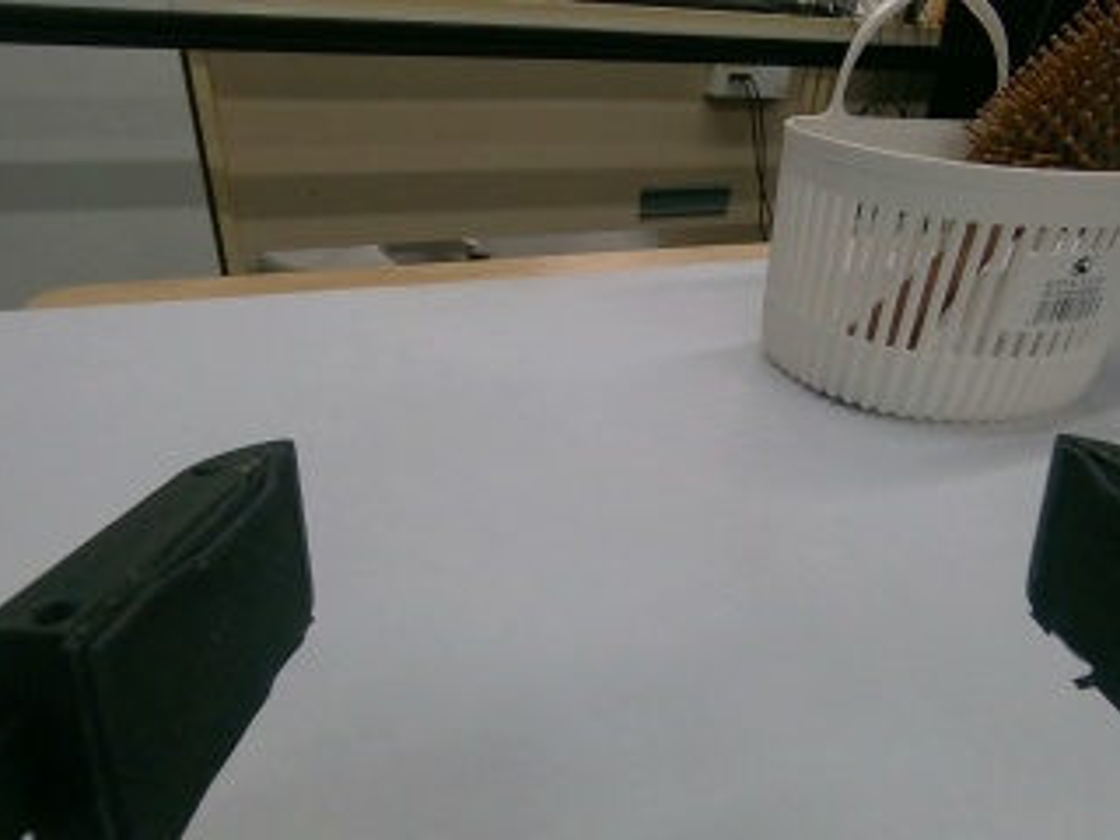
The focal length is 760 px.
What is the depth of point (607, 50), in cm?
109.6
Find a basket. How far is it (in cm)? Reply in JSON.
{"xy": [957, 267], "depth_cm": 27.2}
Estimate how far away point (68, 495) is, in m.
0.23
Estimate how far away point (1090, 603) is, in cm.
8.3
